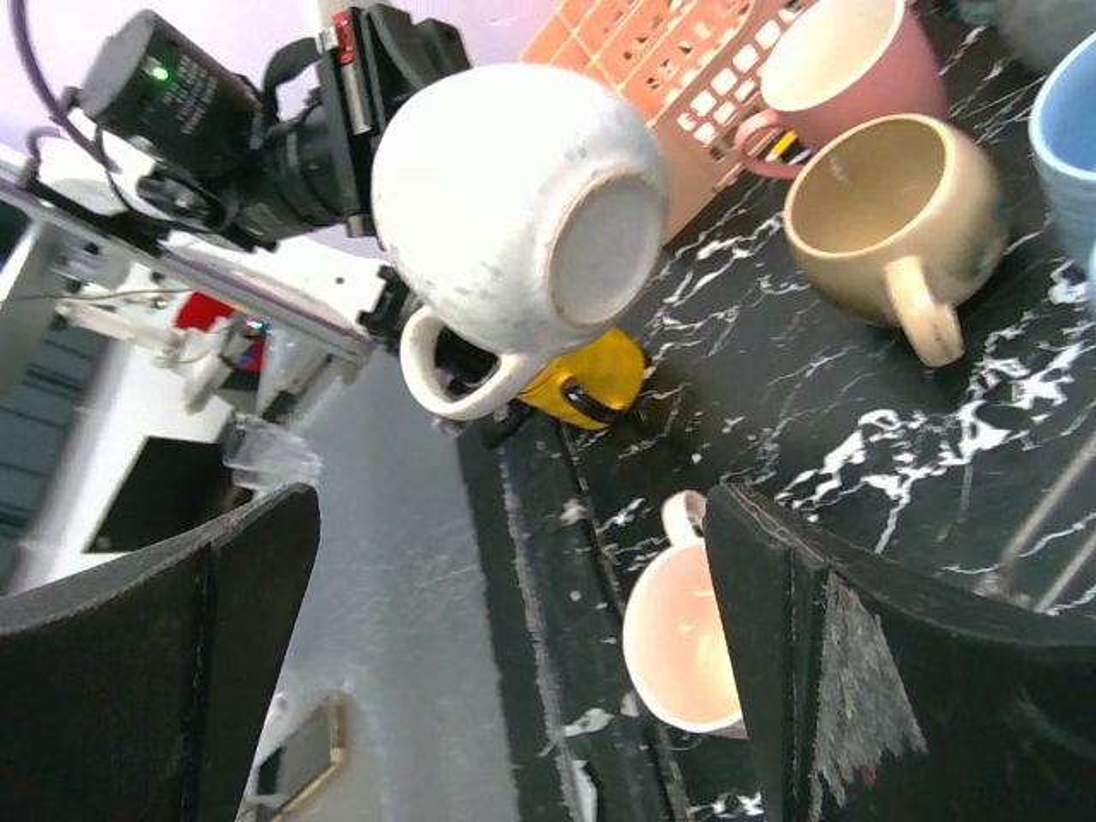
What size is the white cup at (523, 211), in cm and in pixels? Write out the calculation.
Actual size ≈ 9.3 cm
Endpoints: (496, 66), (551, 358)
Size in pixels = sqrt((551 - 496)^2 + (358 - 66)^2) = 297 px
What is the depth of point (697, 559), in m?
0.34
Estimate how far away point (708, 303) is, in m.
0.51
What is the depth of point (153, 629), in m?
0.08
